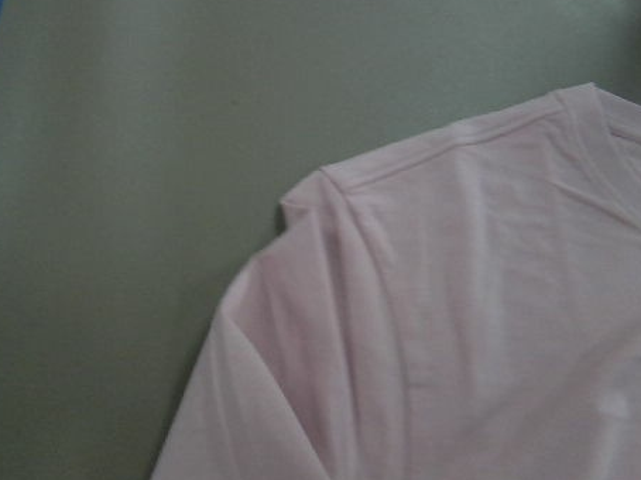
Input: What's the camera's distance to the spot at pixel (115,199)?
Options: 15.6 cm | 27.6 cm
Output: 27.6 cm
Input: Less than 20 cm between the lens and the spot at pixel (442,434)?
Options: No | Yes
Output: No
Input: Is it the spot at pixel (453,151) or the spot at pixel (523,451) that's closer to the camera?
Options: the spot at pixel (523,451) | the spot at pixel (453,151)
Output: the spot at pixel (523,451)
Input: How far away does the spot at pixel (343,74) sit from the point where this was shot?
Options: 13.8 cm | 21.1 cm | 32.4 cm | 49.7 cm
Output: 32.4 cm
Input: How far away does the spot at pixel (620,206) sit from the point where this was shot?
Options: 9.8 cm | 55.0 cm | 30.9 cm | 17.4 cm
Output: 30.9 cm
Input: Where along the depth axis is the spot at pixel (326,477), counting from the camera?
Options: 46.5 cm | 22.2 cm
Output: 22.2 cm
